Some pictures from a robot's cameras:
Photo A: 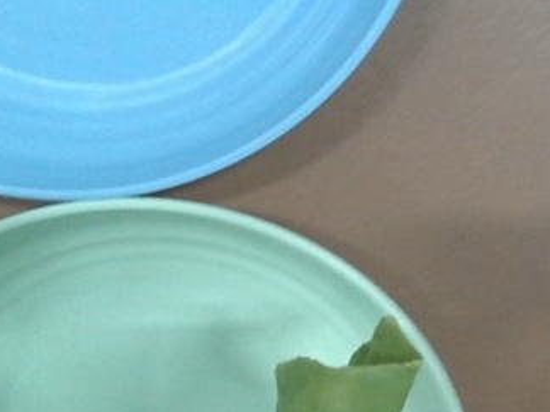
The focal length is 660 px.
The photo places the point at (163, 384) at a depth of 0.22 metres.
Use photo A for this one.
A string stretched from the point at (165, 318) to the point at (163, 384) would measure 0.02 metres.
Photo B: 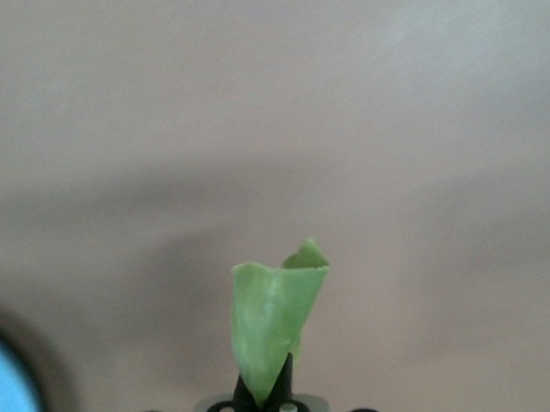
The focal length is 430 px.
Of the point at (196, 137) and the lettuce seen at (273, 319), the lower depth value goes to the lettuce seen at (273, 319).
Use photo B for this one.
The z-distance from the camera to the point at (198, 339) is 0.32 metres.
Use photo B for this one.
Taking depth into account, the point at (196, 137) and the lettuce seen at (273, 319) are 0.17 metres apart.
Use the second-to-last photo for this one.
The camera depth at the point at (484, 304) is 0.21 metres.
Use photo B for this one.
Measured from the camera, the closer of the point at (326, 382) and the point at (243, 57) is the point at (243, 57).
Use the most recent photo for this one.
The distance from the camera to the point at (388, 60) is 0.27 metres.
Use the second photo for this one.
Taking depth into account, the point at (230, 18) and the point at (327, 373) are 0.26 metres apart.
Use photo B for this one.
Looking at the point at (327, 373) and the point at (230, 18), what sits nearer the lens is the point at (230, 18).
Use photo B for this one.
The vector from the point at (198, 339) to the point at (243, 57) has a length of 0.20 metres.
